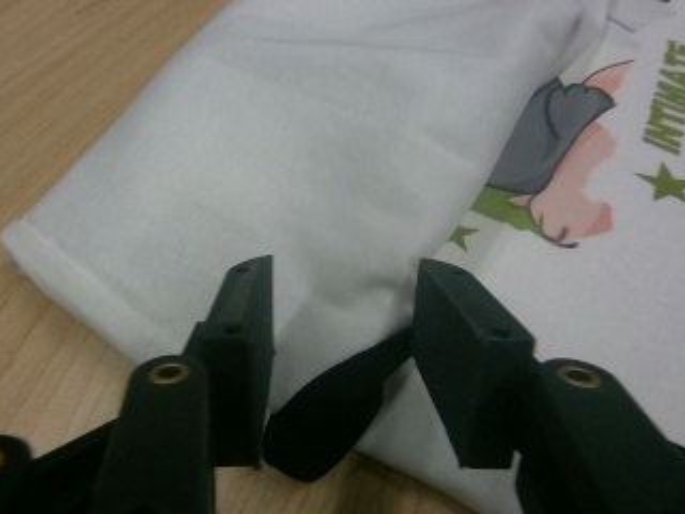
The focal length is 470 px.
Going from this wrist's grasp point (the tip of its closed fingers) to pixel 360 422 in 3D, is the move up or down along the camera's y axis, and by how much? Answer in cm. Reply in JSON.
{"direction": "down", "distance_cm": 2.6}

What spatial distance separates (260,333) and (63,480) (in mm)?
36

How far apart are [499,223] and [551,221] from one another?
0.60 inches

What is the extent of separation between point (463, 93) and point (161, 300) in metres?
0.112

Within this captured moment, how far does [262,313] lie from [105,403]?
0.196 ft

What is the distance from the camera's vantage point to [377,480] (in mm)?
106

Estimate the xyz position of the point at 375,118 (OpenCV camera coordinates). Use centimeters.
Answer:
(1.0, -4.3, 14.6)

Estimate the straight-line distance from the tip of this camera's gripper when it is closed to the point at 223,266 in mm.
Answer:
29

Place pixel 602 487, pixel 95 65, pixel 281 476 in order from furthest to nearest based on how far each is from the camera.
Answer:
pixel 95 65
pixel 281 476
pixel 602 487

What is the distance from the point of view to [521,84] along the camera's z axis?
163mm

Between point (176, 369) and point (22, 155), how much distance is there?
146mm

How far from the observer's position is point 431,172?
0.133 metres

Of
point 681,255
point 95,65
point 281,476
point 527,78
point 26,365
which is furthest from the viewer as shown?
point 95,65

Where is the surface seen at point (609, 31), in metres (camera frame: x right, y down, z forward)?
(0.107, -0.092, 0.198)

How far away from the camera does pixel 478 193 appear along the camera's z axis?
144 millimetres

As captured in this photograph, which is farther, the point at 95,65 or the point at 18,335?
the point at 95,65

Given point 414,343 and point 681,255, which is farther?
point 681,255

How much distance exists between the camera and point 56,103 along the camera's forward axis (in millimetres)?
177

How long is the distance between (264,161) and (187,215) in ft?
0.098

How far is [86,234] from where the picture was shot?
0.122 meters

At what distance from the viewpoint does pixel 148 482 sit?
0.046 metres

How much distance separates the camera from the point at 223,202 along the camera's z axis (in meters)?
0.130

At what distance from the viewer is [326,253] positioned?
0.117 meters

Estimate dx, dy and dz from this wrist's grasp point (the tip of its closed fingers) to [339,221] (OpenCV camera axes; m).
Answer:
(0.000, -0.017, 0.010)

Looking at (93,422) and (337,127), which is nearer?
(93,422)

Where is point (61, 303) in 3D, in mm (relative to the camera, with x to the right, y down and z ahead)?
(-80, 13, 124)

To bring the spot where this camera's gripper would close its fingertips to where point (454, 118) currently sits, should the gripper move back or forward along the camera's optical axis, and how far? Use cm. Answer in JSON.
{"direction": "forward", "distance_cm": 3.1}
